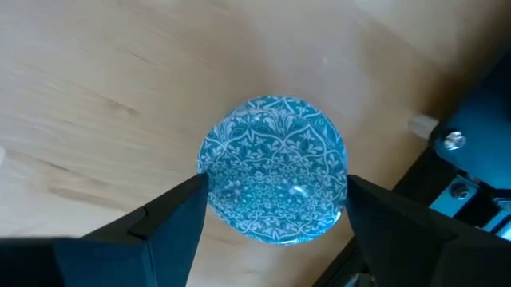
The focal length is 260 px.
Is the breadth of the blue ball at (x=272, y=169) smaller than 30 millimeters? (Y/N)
N

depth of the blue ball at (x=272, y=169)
about 96 millimeters

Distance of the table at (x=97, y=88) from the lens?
about 122 millimeters

